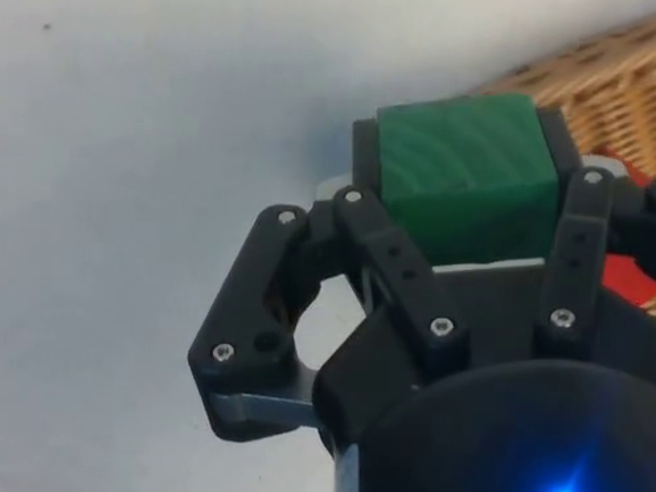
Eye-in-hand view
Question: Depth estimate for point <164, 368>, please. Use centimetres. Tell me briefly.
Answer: Around 49.8 centimeters.

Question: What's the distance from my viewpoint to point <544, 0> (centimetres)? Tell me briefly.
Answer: Close to 35.7 centimeters.

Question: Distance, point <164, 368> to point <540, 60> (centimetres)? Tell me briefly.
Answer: Approximately 28.5 centimeters.

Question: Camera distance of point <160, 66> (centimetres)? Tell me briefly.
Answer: Looks like 37.1 centimeters.

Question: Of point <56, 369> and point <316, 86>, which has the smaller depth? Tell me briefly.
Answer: Should be point <316, 86>.

